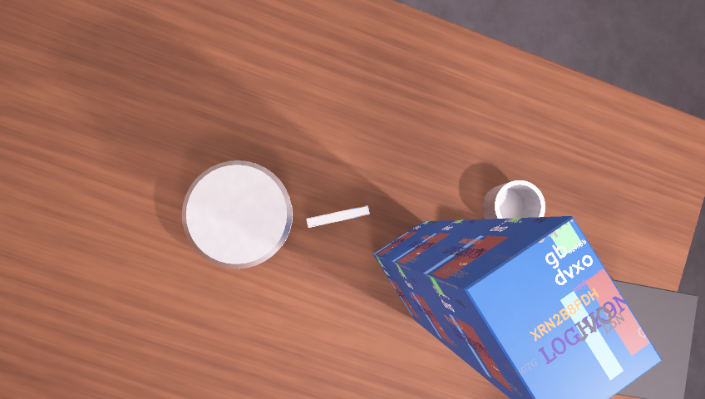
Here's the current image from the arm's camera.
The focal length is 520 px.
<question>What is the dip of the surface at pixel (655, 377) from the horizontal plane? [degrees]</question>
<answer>0 degrees</answer>
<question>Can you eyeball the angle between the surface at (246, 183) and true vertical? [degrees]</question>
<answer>90 degrees</answer>
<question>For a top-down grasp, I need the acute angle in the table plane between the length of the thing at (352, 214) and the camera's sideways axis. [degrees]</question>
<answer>12 degrees</answer>
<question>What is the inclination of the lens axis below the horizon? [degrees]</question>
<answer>84 degrees</answer>
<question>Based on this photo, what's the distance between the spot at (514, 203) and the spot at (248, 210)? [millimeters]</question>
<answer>230 millimeters</answer>
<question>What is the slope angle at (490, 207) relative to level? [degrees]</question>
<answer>88 degrees</answer>
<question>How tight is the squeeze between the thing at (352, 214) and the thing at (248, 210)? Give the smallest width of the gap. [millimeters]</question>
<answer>11 millimeters</answer>
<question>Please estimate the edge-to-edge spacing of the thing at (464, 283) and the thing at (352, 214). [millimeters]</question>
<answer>31 millimeters</answer>
